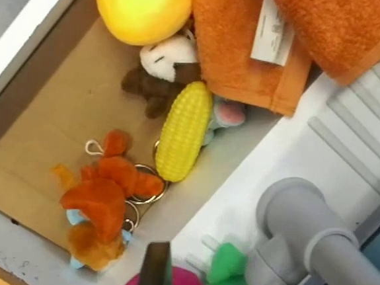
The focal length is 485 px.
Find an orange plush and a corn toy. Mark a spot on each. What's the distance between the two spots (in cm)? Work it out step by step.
Orange plush: at (103, 196), depth ≈ 35.9 cm
Corn toy: at (184, 133), depth ≈ 36.9 cm
Difference in the image plane ≈ 7.6 cm
Depth difference = 36.9 − 35.9 = 1.0 cm
Total distance = √(difference in the image plane² + depth difference²) = √(7.6² + 1.0²) = 7.7 cm
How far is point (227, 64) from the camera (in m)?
0.315
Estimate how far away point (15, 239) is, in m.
0.375
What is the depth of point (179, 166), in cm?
38.8
